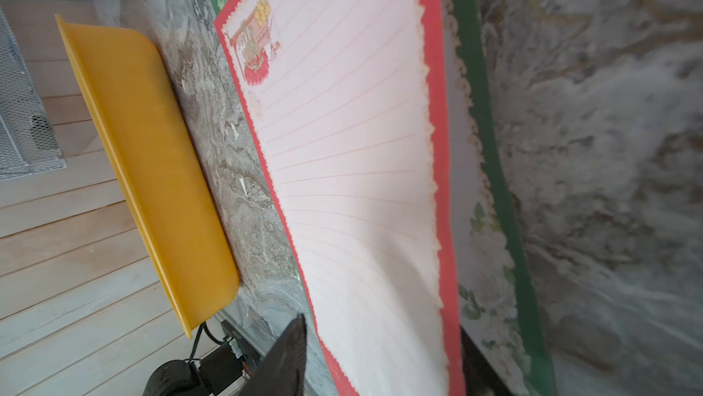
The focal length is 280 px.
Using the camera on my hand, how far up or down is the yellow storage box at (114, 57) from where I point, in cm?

6.4 cm up

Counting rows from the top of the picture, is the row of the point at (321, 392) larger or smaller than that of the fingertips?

larger

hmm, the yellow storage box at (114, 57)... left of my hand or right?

left

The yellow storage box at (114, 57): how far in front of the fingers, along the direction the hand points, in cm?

22.4 cm

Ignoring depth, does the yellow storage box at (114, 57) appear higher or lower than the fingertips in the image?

higher

